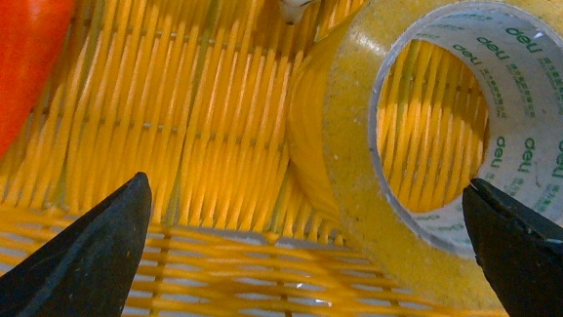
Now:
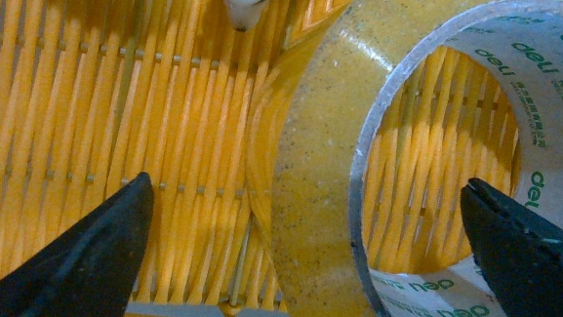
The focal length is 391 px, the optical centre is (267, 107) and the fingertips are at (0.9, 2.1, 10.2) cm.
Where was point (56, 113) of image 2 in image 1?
[152, 81]
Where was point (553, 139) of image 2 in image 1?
[510, 110]
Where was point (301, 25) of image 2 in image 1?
[327, 25]
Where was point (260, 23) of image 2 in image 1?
[298, 23]
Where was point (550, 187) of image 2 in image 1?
[509, 146]
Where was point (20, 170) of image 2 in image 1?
[125, 121]
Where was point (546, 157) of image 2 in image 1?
[506, 124]
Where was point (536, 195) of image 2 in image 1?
[499, 153]
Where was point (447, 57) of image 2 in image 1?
[433, 52]
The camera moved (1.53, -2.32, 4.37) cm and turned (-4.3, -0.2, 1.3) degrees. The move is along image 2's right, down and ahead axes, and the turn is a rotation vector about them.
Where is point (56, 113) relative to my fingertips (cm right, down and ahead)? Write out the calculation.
In image 1: (152, 81)
Lens distortion: small
With the camera's turn undone = (152, 81) rotated by (4.3, 0.2, -1.3) degrees = (152, 54)
Shift in x = 152 − 56 = 96 px
Pixels from centre = 152 − 267 = -115 px
Depth = (focal length × move right − pixels from centre × move ahead) / shift = (391 × 1.53 − (-115) × 4.37) / 96 = (598.23 − (-502.55)) / 96 = 1100.78 / 96 = 11.5 cm
Right of the camera = (x − centre x) × depth / focal length = (56 − 267) × 11.5 / 391 = -6.2 cm
Down from the camera = (y − centre y) × depth / focal length = (113 − 107) × 11.5 / 391 = 0.2 cm
Offset = (right, down, depth) − fingertips = (-6.2, 0.2, 11.5) − (0.9, 2.1, 10.2) = (-7.1, -1.9, 1.3) cm
Between the fingers? no
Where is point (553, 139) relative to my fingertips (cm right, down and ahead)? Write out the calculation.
In image 1: (510, 110)
Lens distortion: small
With the camera's turn undone = (510, 110) rotated by (4.3, 0.2, -1.3) degrees = (512, 75)
Shift in y = 75 − 139 = -64 px
Pixels from centre = 75 − 107 = -32 px
Depth = (focal length × move down − pixels from centre × move ahead) / shift = (391 × (-2.32) − (-32) × 4.37) / (-64) = (-907.12 − (-139.84)) / (-64) = -767.28 / (-64) = 12.0 cm
Right of the camera = (x − centre x) × depth / focal length = (553 − 267) × 12.0 / 391 = 8.8 cm
Down from the camera = (y − centre y) × depth / focal length = (139 − 107) × 12.0 / 391 = 1.0 cm
Offset = (right, down, depth) − fingertips = (8.8, 1.0, 12.0) − (0.9, 2.1, 10.2) = (7.9, -1.1, 1.8) cm
Between the fingers? no
